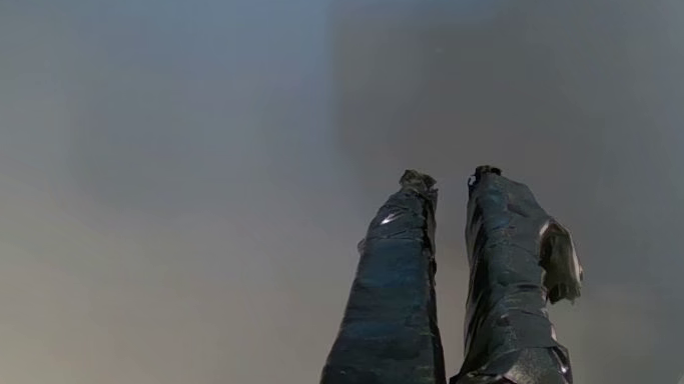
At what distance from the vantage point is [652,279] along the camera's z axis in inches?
8.11

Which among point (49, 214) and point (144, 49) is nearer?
point (144, 49)

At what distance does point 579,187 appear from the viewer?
0.187 m

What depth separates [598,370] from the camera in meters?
0.240

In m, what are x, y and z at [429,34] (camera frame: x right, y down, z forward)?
(0.022, -0.038, 0.165)

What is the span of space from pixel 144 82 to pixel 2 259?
0.113 meters

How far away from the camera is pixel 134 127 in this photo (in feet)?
0.653

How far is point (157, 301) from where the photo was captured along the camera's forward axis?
0.830 feet

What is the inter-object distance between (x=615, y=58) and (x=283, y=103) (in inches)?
3.42

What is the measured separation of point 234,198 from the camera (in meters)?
0.211

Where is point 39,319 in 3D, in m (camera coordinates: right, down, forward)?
(-0.127, 0.054, 0.274)

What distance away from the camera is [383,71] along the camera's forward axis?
174mm

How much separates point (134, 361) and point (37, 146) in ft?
0.378

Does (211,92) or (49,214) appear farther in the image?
(49,214)

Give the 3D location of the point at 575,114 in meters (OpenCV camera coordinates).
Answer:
(0.062, -0.020, 0.173)

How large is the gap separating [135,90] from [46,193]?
6.0 cm

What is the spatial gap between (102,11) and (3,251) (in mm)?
118

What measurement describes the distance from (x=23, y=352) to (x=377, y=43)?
0.226m

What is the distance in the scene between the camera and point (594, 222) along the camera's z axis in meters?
0.195

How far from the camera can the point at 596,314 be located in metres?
0.220
